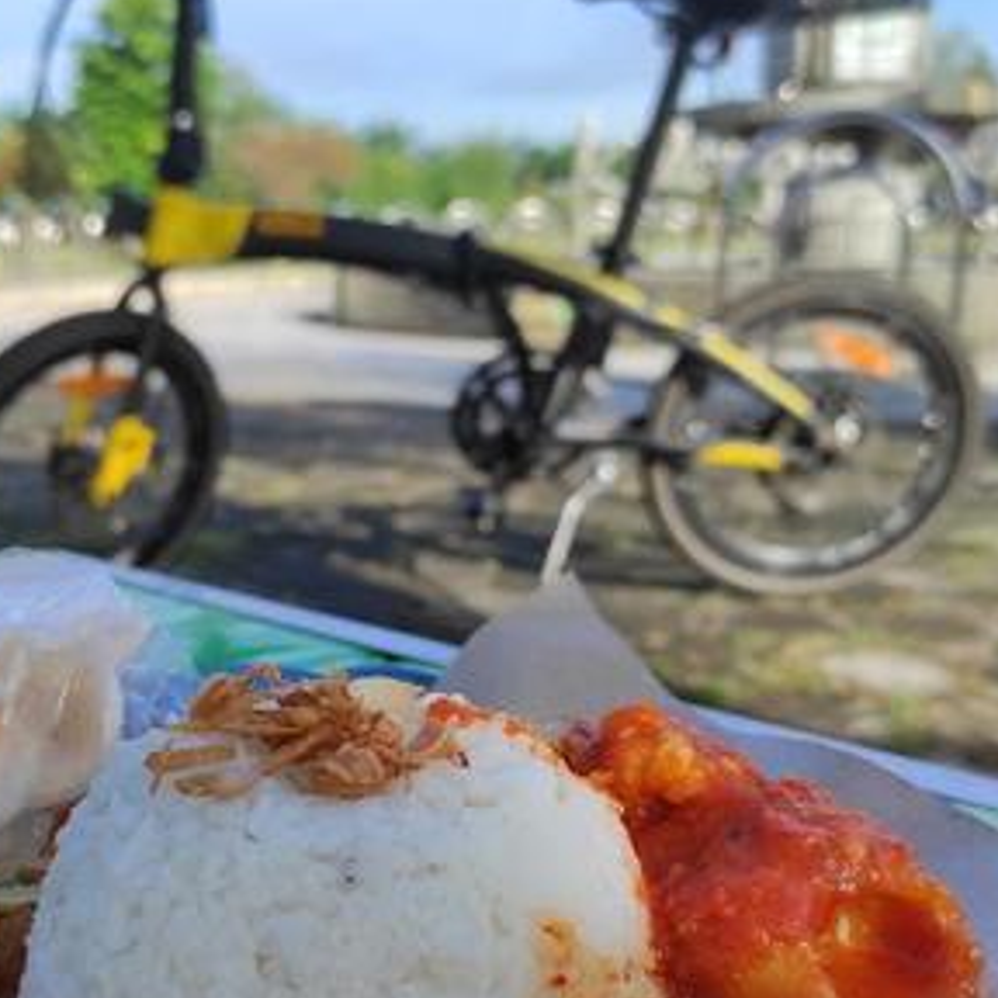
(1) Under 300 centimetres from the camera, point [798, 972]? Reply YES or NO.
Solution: YES.
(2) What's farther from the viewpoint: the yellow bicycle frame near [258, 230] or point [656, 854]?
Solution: The yellow bicycle frame near [258, 230].
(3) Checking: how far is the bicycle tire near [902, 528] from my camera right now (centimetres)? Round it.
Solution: About 304 centimetres.
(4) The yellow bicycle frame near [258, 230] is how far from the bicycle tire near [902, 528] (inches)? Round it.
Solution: About 36 inches.
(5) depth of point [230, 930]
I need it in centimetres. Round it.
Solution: About 149 centimetres.
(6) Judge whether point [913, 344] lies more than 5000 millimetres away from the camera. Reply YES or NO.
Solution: NO.
